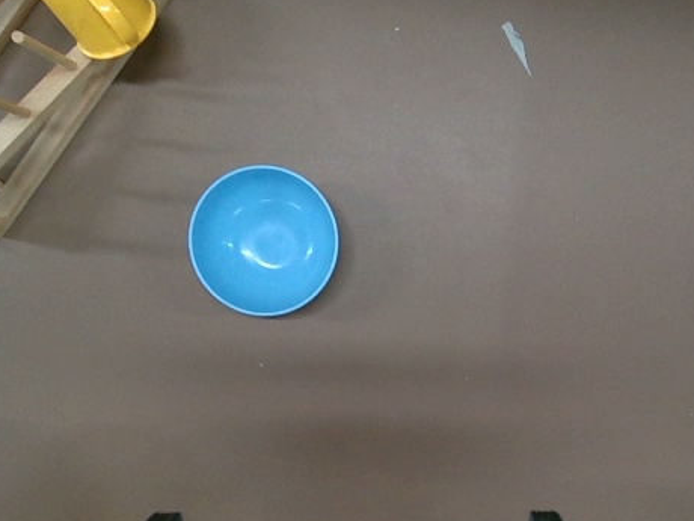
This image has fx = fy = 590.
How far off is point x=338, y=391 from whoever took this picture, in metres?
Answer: 0.586 m
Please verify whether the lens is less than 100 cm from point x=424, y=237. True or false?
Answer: True
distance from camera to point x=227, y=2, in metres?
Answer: 0.584 m
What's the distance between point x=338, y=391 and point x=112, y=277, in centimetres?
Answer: 25.3 cm
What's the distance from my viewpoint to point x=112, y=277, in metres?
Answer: 0.601 m
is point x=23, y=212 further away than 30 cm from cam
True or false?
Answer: True
